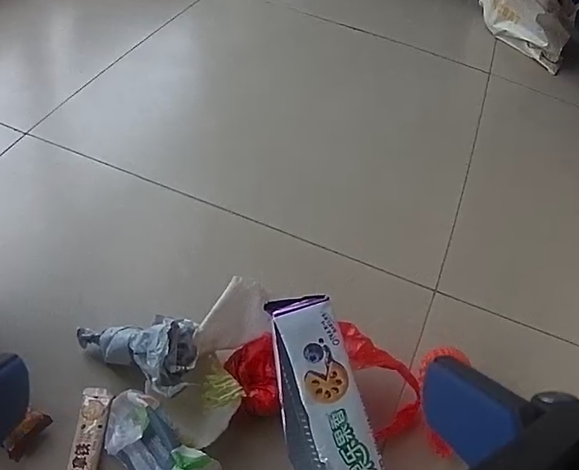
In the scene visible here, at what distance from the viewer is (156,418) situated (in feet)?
1.560

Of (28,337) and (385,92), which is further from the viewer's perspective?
(385,92)

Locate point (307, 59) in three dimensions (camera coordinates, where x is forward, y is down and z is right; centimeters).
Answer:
(104.4, -30.8, 3.5)

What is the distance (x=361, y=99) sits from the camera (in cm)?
97.0

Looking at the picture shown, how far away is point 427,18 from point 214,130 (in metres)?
0.658

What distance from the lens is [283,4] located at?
119.8cm

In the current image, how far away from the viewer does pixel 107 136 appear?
814mm

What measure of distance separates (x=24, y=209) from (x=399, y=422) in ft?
1.619

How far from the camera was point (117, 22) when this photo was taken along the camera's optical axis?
1.061 m

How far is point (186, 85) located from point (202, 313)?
0.447 meters

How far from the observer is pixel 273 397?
0.531 m

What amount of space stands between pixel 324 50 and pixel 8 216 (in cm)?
64.5

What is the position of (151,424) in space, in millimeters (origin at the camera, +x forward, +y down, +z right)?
(482, 159, -113)

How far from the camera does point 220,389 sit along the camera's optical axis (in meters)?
0.515

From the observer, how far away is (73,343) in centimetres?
57.4

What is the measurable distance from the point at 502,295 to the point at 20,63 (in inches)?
32.50

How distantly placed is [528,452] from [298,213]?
68.2 centimetres

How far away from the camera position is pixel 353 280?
0.687m

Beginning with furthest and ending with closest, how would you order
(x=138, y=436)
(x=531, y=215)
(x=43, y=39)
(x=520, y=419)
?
(x=43, y=39), (x=531, y=215), (x=138, y=436), (x=520, y=419)

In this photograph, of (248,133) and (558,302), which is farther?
(248,133)

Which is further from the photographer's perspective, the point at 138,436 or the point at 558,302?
the point at 558,302

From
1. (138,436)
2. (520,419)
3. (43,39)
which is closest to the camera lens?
(520,419)

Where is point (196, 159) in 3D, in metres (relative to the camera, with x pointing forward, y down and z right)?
(0.804, -0.101, -0.124)
